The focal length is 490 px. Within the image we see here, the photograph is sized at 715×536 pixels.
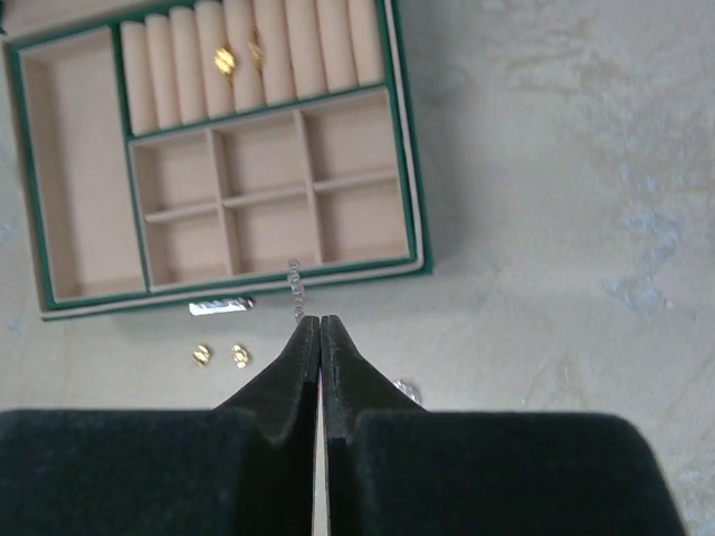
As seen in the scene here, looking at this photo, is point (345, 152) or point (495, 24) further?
point (495, 24)

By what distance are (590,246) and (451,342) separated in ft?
0.310

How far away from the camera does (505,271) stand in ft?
0.946

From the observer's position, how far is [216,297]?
253mm

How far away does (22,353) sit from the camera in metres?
0.343

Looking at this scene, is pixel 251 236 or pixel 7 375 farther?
pixel 7 375

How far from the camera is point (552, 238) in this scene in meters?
0.284

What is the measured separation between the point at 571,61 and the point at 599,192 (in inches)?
2.93

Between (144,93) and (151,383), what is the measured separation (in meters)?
0.191

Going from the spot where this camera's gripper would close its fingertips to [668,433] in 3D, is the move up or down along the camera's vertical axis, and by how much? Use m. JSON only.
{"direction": "down", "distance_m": 0.075}

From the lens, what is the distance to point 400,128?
23.7 cm

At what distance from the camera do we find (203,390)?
1.054ft

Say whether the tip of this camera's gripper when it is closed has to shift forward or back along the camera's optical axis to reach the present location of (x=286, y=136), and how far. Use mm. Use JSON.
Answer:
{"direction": "forward", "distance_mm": 111}

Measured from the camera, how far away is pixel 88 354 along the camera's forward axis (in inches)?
13.16

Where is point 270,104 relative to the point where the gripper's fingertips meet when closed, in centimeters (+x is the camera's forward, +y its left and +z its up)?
(9.9, 3.3, 10.2)

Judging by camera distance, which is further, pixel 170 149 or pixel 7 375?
pixel 7 375

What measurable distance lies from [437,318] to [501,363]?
4.5cm

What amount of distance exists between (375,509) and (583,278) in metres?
0.281

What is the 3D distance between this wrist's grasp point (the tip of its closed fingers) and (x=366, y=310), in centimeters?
15.4

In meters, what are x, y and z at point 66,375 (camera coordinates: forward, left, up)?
(0.338, 0.213, -0.079)

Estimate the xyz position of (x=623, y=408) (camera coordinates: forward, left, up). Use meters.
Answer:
(0.281, -0.150, -0.079)

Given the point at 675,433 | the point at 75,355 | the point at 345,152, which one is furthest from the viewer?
the point at 75,355

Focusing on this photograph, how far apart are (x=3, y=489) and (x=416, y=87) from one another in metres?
0.295

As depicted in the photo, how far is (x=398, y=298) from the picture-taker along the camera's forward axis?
29.9 centimetres

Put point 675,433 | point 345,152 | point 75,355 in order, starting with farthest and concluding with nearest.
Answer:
point 75,355 > point 675,433 > point 345,152

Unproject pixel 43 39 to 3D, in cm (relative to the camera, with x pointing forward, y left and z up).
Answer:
(26.6, 18.1, 13.1)

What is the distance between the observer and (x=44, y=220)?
0.888 ft
